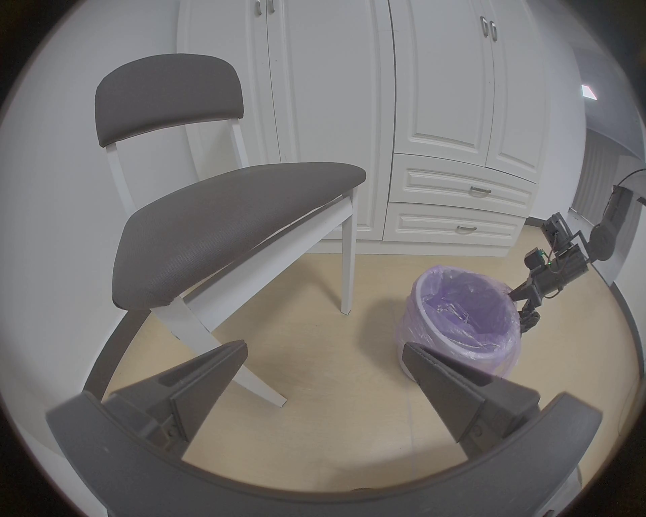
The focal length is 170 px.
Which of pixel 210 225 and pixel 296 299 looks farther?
pixel 296 299

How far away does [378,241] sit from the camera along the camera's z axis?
0.760 m

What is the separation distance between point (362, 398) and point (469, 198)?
80.8 centimetres

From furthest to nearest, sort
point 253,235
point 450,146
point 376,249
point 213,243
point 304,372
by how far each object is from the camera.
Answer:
1. point 376,249
2. point 450,146
3. point 304,372
4. point 253,235
5. point 213,243

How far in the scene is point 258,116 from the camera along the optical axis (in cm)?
47.8

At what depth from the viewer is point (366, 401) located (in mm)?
344

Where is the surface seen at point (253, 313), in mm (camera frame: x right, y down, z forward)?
(-243, 191, 575)

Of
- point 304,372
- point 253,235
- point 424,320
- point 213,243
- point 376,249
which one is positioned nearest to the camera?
point 213,243

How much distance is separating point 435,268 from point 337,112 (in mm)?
550

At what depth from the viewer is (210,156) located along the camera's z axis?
22.28 inches

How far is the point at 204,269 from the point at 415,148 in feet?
2.250

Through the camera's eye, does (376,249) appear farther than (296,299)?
Yes

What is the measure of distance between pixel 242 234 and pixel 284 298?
53.3cm

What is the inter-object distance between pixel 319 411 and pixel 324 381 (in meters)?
0.079

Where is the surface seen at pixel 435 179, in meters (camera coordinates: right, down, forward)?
(0.424, -0.300, 0.550)

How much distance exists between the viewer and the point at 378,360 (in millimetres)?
426

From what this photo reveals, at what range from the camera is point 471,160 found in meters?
0.475

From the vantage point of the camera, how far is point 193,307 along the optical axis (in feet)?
0.414

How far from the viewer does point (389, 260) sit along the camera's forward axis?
2.513 ft

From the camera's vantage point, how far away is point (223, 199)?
0.600 ft

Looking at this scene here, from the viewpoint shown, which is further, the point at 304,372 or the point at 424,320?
the point at 304,372

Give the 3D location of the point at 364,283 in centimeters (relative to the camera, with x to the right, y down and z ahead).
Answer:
(16.4, 9.3, 66.6)

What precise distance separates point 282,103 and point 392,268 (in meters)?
0.757
